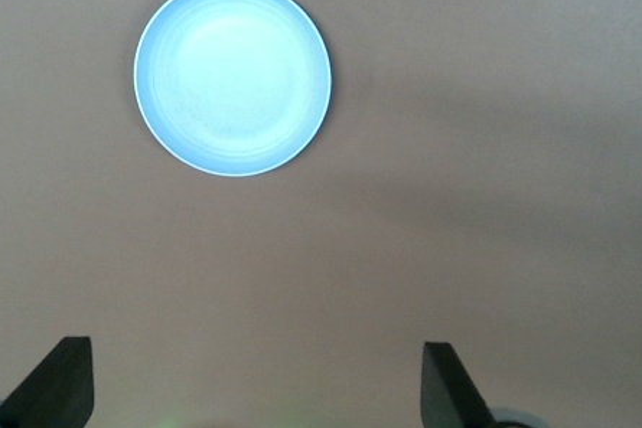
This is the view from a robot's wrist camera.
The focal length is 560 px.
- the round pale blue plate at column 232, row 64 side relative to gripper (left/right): left
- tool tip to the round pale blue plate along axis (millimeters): 427
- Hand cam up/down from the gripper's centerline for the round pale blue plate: up
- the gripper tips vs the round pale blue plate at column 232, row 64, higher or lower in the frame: lower
